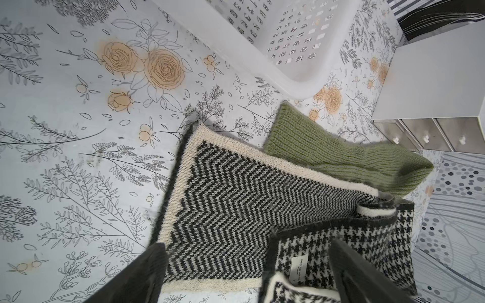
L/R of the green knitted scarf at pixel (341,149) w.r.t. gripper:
right
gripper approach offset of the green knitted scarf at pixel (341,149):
0.24m
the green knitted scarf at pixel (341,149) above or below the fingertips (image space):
above
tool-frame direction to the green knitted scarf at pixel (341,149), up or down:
down
